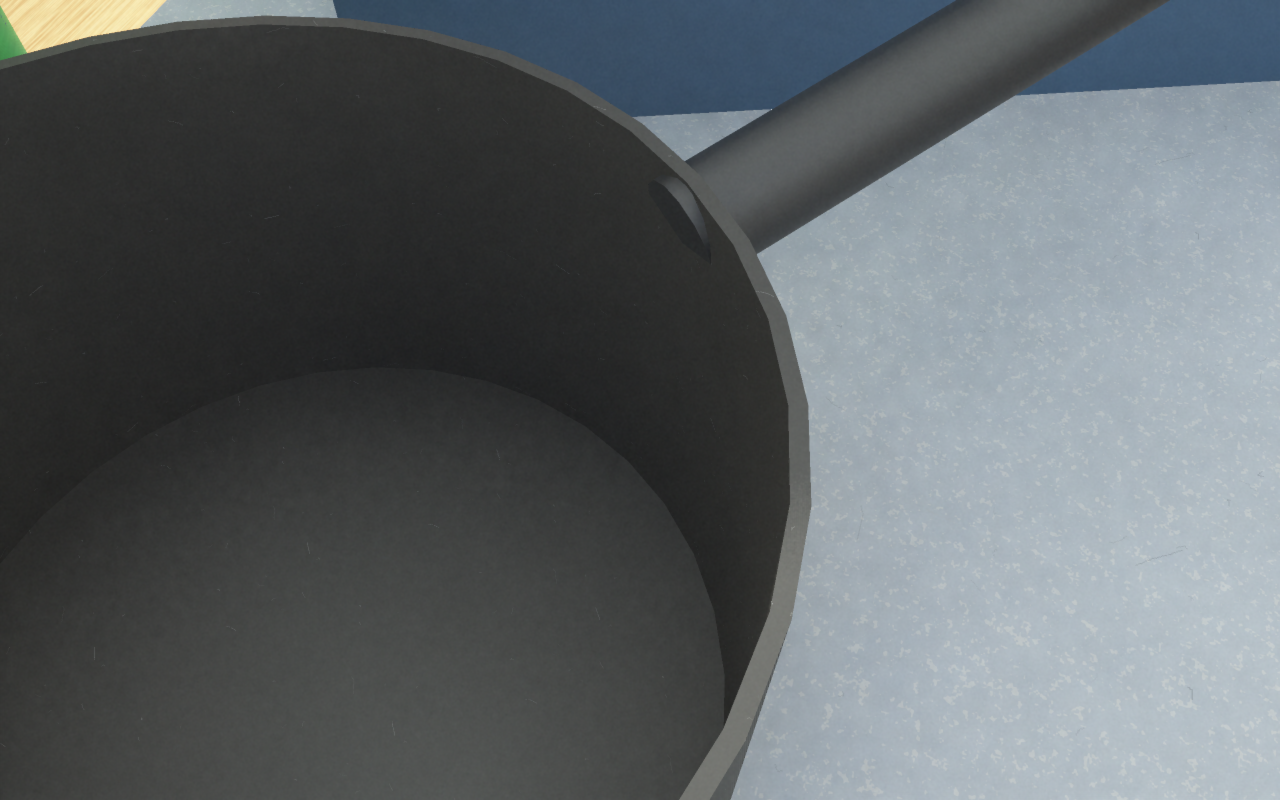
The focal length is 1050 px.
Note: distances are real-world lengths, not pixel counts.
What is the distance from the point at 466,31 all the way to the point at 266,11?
119 millimetres

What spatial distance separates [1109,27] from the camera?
0.203 m

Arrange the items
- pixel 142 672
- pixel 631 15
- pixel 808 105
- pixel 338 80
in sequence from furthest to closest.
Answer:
pixel 631 15 > pixel 142 672 > pixel 338 80 > pixel 808 105

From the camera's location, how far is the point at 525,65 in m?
0.205

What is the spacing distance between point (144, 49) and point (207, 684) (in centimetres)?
14.2

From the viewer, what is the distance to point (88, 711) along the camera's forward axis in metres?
0.244

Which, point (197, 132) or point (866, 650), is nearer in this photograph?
point (197, 132)

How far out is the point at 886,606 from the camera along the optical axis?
0.262 m

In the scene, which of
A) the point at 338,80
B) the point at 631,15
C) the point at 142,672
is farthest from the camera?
the point at 631,15

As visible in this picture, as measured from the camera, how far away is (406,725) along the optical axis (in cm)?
24.1

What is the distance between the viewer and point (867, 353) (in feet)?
1.012

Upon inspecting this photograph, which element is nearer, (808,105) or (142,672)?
(808,105)

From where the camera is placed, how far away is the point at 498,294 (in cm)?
26.5

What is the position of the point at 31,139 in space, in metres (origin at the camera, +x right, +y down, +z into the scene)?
(-0.126, -0.054, 0.218)

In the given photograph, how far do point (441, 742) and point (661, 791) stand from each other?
51mm

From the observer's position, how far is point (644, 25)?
13.41 inches

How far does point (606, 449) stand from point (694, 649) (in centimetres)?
6.1

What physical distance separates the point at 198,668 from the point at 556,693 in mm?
86

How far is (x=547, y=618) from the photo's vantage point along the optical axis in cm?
25.7

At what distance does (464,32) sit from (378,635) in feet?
0.637

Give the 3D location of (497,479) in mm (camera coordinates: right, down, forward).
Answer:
(-38, 21, 280)

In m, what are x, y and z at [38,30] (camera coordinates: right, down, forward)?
(-0.899, -0.552, 1.569)

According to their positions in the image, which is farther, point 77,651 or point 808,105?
point 77,651
